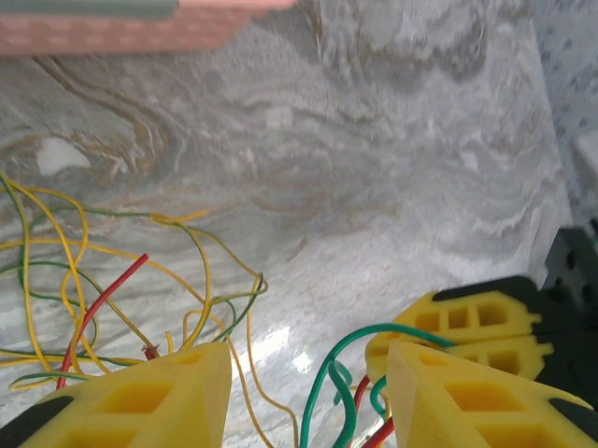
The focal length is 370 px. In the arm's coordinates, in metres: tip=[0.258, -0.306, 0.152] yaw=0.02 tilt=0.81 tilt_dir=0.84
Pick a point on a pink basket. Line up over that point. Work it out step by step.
Pink basket: pixel (202, 23)
Where the gripper would land: (167, 309)
Offset right in the picture ~ -0.002 m
Offset up in the picture ~ 0.142 m
Picture right, in the arm's axes = (cos(yaw), sin(yaw)) = (cos(0.02), sin(0.02)) = (1.000, 0.020)
Picture up, in the arm's axes = (-sin(yaw), cos(yaw)) = (-0.020, 1.000)
Move = offset right * picture right + offset up * picture up = -0.002 * (1.000, 0.020) + 0.142 * (-0.020, 1.000) = (-0.005, 0.142) m
Goal = tip + move = (0.258, -0.306) + (-0.005, 0.142) = (0.253, -0.164) m
Distance to move = sqrt((-0.005)**2 + 0.142**2) = 0.142 m
Lined up already (within 0.02 m)? 0.142 >= 0.02, so no
